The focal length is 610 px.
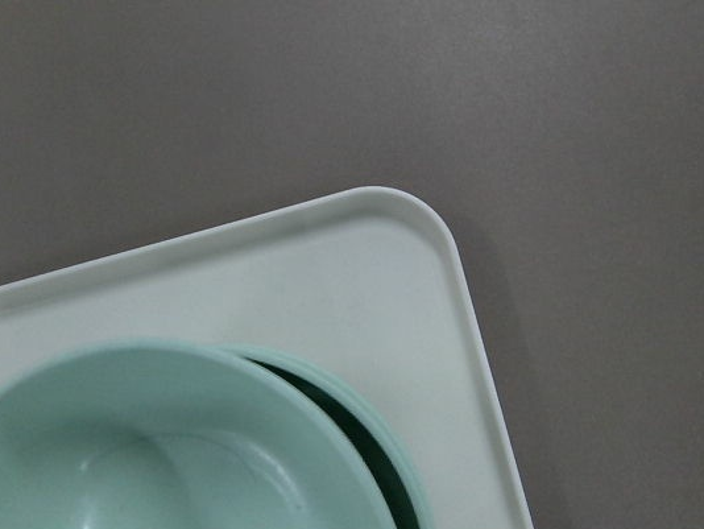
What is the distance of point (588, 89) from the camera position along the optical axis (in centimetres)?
25.3

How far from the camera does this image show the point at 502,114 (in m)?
0.26

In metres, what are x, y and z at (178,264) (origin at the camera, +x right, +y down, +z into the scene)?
(-0.074, 0.000, 0.260)

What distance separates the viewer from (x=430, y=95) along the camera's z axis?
260mm

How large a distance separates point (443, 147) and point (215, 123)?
0.10 metres

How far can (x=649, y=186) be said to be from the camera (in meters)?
0.25

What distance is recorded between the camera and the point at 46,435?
0.20 m

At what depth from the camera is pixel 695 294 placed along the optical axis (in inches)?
9.43

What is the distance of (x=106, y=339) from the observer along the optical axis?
262 mm

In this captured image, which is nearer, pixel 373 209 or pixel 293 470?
pixel 293 470

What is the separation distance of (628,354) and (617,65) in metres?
0.12

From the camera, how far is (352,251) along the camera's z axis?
9.97 inches

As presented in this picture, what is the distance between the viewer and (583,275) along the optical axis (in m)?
0.24

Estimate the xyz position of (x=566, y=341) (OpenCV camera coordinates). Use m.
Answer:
(0.085, 0.031, 0.243)

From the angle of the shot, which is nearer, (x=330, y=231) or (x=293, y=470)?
(x=293, y=470)

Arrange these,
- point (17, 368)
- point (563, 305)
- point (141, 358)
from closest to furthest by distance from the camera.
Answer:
1. point (141, 358)
2. point (563, 305)
3. point (17, 368)

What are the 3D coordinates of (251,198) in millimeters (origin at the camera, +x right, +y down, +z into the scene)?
(-44, -28, 264)

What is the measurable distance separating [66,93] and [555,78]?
21.6cm

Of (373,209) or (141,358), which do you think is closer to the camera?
(141,358)

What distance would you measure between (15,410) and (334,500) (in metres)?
0.11

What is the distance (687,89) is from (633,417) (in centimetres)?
13.4

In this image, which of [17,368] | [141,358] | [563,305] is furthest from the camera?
[17,368]

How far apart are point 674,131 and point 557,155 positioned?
1.85 inches
